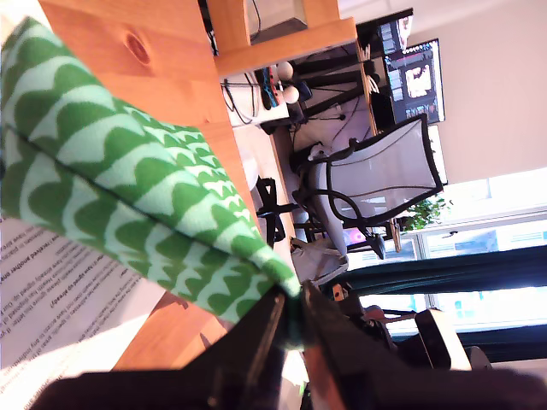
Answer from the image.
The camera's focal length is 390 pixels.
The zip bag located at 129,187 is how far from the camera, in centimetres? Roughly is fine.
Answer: approximately 11 centimetres
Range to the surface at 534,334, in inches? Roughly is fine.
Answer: approximately 130 inches
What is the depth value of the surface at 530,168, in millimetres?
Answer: approximately 2890 millimetres
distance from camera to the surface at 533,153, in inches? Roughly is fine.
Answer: approximately 112 inches
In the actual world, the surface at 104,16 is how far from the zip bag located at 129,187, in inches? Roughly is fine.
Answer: approximately 10 inches
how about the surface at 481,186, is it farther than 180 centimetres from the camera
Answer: yes
